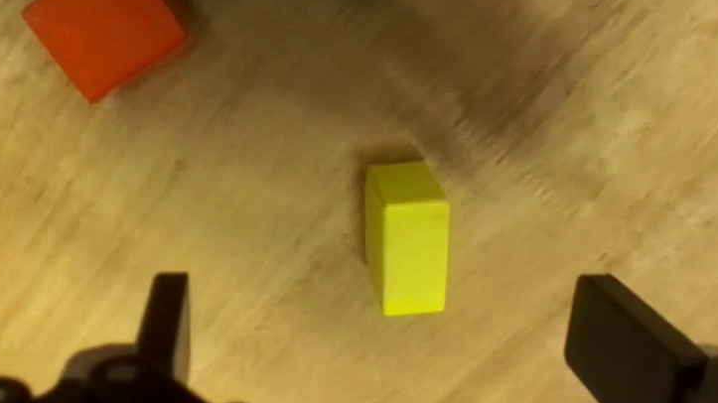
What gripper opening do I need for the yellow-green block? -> 0.9 in.
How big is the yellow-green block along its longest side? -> 1.8 in.
